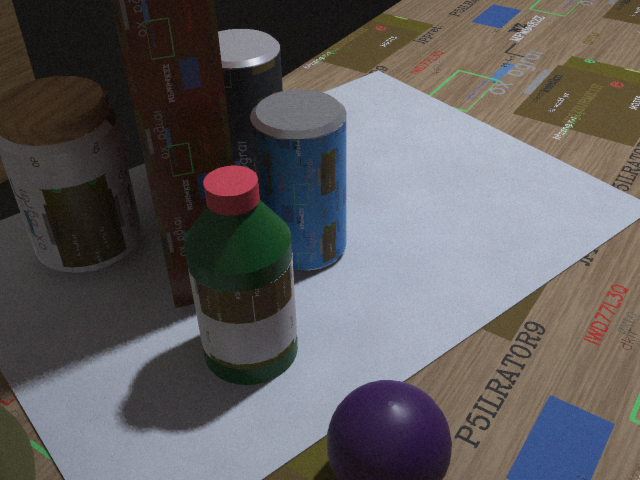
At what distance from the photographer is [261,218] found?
1.317ft

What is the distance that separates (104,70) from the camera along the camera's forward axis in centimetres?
293.3

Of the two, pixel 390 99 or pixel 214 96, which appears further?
pixel 390 99

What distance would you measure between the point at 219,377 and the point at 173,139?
0.154 m

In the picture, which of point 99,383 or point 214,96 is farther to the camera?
point 99,383

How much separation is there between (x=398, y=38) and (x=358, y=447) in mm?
629

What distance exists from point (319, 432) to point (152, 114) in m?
0.212

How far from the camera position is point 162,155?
433 mm

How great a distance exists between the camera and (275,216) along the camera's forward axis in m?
0.417

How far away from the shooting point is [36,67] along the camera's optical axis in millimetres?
2970

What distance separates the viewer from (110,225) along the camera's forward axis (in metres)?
0.524

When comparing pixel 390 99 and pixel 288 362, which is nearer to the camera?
pixel 288 362

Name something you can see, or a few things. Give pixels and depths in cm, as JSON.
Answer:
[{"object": "bottle", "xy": [242, 280], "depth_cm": 39.9}, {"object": "ball", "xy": [388, 434], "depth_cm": 35.1}]

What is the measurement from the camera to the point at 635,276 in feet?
1.735

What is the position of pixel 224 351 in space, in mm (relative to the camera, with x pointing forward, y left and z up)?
(439, 59, -69)

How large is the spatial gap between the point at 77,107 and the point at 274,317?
0.200 metres

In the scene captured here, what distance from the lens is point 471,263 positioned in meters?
0.542

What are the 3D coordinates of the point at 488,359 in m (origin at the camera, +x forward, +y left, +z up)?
(0.469, -0.111, -0.079)
